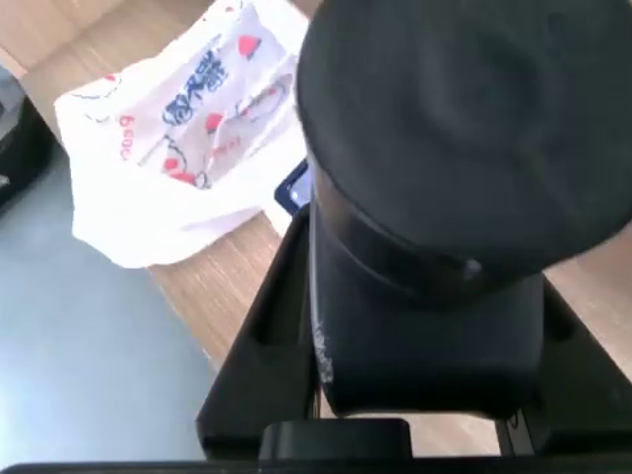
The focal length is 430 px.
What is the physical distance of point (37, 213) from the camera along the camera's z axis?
1.86m

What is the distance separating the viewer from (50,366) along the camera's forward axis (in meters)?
1.44

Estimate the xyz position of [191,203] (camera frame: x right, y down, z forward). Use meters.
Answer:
(-0.121, -0.034, 0.439)

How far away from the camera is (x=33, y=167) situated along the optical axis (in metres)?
1.91

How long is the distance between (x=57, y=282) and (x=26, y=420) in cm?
46.7

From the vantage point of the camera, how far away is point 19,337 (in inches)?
60.71

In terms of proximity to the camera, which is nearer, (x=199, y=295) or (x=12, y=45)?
(x=199, y=295)

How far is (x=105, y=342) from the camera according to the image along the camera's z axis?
55.93 inches

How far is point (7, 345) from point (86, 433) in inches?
19.65

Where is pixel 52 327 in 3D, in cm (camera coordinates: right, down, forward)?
(-87.7, 30.1, 152.2)

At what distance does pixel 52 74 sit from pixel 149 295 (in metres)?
0.81

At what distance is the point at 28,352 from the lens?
1497mm

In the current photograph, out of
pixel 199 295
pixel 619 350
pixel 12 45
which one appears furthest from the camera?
pixel 12 45

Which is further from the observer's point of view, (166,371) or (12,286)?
(12,286)

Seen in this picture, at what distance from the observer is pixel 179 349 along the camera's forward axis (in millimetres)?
1322

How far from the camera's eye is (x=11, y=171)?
185.7 centimetres

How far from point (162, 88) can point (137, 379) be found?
1036mm

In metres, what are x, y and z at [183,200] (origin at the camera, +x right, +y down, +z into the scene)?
(-0.128, -0.036, 0.437)

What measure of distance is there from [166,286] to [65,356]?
1.21 m

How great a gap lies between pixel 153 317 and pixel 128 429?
32.6cm

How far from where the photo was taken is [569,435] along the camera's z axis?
0.07 meters

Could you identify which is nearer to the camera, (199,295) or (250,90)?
(199,295)

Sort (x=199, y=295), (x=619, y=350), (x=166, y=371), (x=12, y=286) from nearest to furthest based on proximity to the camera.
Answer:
(x=619, y=350) → (x=199, y=295) → (x=166, y=371) → (x=12, y=286)
